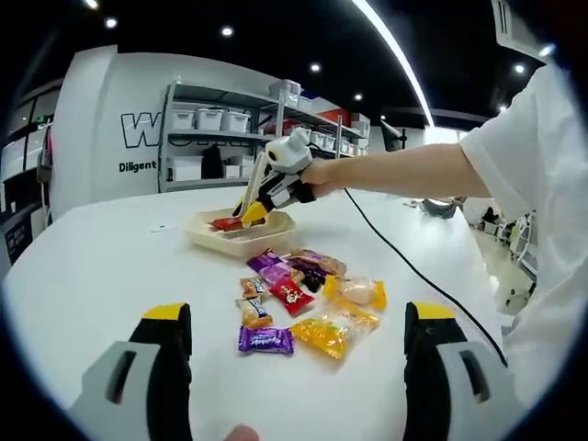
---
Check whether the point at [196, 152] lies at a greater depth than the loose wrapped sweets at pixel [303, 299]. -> yes
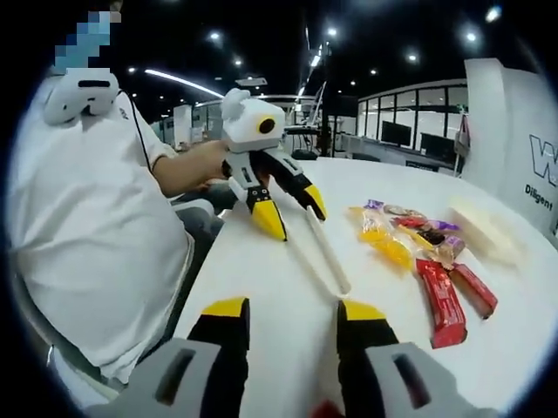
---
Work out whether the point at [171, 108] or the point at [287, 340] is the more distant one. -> the point at [171, 108]
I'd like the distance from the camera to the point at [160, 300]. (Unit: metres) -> 0.17 metres
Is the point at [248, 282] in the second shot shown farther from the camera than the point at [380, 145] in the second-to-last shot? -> no
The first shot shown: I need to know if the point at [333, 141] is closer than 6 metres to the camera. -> yes
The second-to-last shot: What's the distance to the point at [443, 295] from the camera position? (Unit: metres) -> 0.19 metres
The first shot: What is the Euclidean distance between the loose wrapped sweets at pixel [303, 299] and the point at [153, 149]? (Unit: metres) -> 2.62 metres
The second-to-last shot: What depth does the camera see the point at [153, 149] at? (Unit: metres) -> 1.81 metres
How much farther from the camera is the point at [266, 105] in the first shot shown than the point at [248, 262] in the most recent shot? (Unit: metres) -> 2.26 metres
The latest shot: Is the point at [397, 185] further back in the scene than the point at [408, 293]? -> yes
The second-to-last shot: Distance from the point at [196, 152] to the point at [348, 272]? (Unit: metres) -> 2.71 metres
